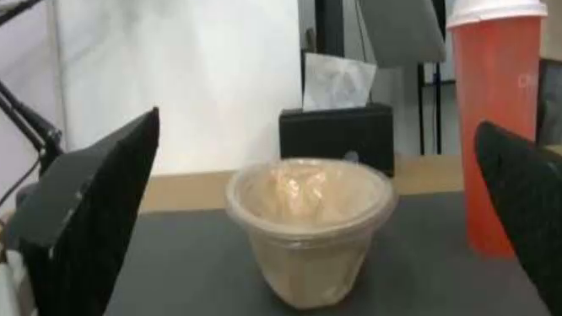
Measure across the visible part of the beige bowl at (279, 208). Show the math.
True size ~ 13.5 cm
Edges: (230, 182), (365, 255)
Apparent size = sqrt((365 - 230)**2 + (255 - 182)**2) = 153 px
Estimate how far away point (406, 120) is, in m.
2.953
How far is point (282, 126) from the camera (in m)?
0.718
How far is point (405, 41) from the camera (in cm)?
198.4
